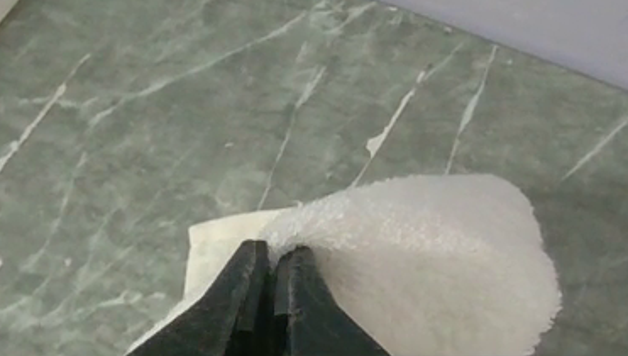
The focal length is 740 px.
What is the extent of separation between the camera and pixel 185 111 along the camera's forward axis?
47.5 cm

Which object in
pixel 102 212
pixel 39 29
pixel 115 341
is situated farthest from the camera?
pixel 39 29

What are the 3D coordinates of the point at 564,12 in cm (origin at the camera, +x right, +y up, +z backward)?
(13.5, 8.9, -39.6)

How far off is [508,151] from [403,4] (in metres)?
0.125

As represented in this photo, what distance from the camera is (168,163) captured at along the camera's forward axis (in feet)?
1.516

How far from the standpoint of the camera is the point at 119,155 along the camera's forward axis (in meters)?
0.474

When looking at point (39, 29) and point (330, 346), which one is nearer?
point (330, 346)

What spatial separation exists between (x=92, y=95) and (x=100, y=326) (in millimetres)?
161

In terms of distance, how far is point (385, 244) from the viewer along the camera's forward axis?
0.488 feet

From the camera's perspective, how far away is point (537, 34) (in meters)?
0.426

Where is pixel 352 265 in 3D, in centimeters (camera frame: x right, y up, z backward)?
(0.8, -1.7, -14.6)

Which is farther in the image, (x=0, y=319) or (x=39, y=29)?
(x=39, y=29)

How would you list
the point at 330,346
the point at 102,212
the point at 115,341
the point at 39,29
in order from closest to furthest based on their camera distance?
the point at 330,346, the point at 115,341, the point at 102,212, the point at 39,29

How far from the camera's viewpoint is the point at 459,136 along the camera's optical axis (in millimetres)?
424

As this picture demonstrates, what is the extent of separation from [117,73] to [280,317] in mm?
429

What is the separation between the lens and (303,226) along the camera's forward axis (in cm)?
15.0

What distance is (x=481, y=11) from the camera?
436 millimetres

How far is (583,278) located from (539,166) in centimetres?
6.6

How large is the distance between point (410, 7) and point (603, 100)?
0.135 m

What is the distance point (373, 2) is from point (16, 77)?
25.9 cm

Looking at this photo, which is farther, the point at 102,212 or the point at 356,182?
the point at 102,212

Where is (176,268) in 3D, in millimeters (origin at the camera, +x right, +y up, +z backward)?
(-81, -53, -431)

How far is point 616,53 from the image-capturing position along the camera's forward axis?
40.2cm
